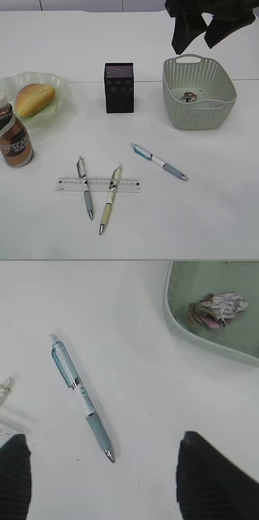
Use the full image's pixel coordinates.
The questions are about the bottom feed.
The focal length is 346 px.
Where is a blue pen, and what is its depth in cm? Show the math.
Position in the image: (83, 397)
Endpoints: (50, 335), (114, 463)
Size in pixels = sqrt((114 - 50)**2 + (463 - 335)**2) = 143 px
Actual size ~ 15.2 cm
Depth = focal length * actual size / size in pixels = 346 * 15.2 / 143 = 36.8 cm
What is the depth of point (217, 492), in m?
0.084
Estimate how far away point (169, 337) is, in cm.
37.1
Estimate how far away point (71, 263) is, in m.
0.379
